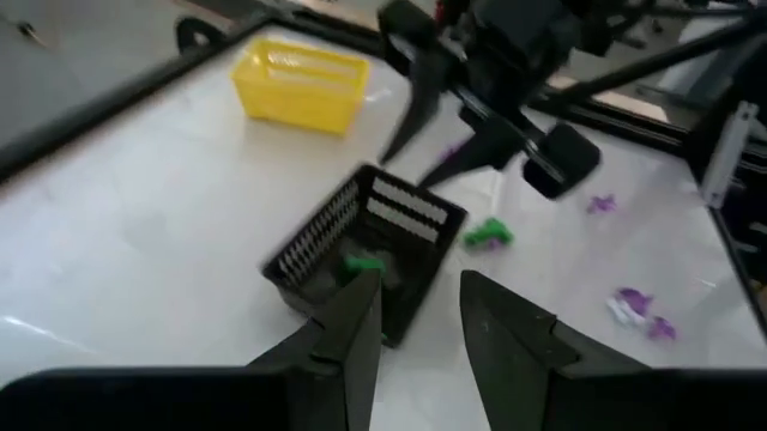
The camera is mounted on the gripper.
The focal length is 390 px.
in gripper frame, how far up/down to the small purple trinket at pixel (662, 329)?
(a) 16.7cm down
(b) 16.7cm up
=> (a)
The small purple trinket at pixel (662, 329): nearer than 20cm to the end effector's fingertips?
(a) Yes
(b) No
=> (b)
